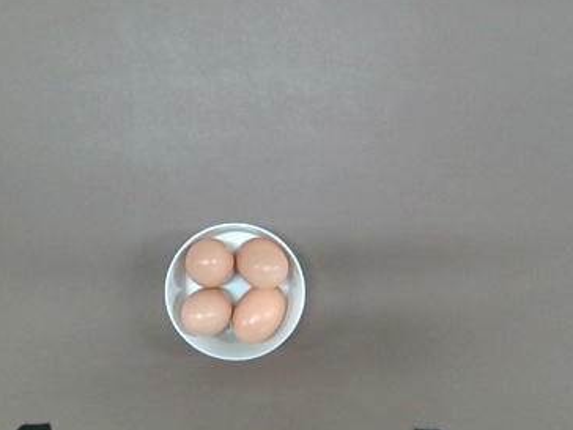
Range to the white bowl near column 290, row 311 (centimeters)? 53.4 centimetres
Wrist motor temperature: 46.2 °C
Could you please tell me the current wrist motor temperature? The wrist motor temperature is 46.2 °C.
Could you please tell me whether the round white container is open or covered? Open, with no lid
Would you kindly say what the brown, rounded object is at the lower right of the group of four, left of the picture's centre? It is a brown egg.
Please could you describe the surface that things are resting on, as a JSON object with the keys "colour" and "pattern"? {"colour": "greyish brown", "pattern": "plain"}
